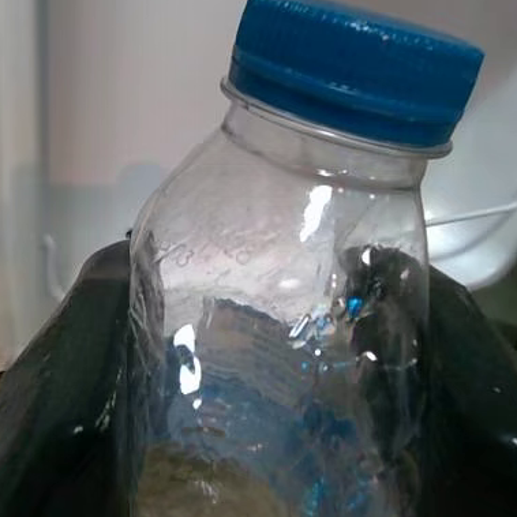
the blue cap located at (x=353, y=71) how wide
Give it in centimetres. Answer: about 1.3 cm
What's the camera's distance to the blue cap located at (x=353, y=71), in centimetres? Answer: about 6.2 cm
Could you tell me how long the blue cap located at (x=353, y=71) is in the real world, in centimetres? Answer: about 2.9 cm
